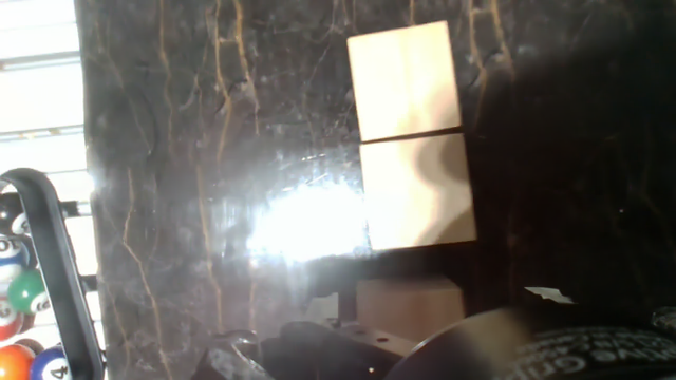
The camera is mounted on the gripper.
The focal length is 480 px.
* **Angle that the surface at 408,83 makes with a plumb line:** 89 deg
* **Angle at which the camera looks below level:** 85 deg
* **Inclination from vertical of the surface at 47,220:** 46 deg
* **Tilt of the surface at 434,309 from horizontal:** 2 deg
